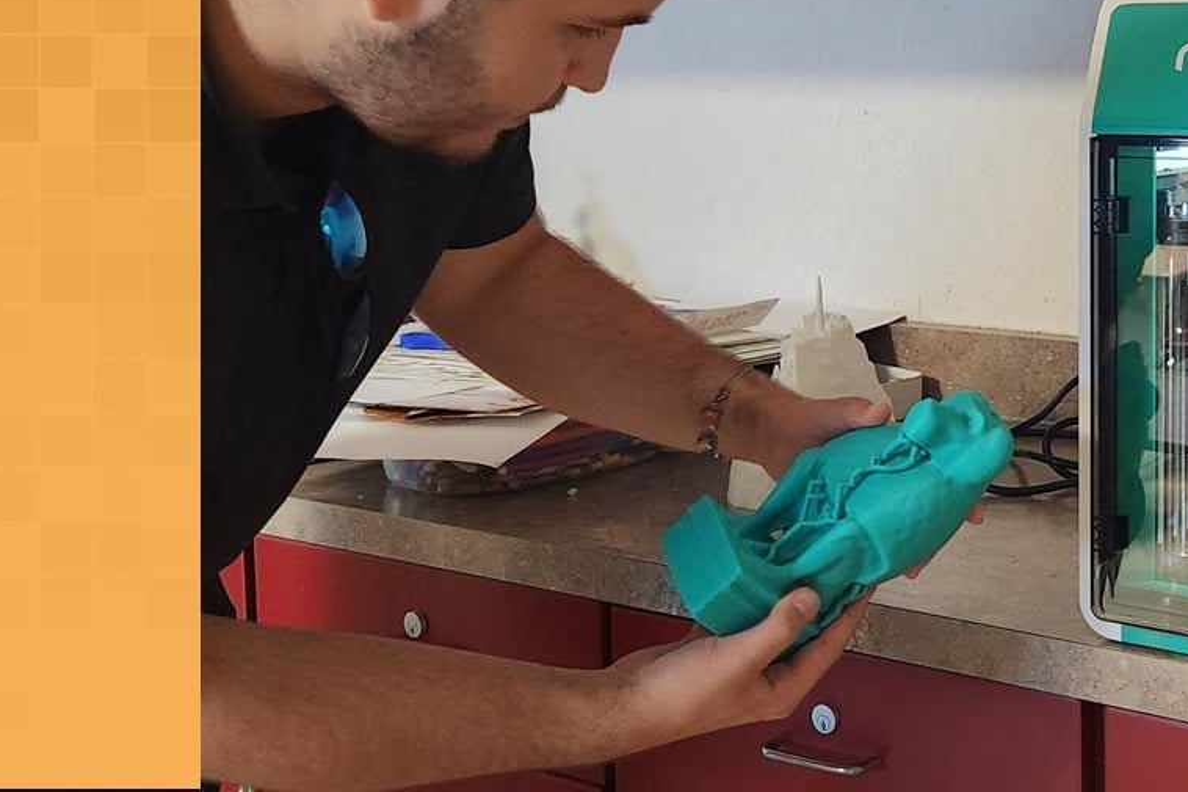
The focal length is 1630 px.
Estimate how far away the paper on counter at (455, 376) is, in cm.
184.8
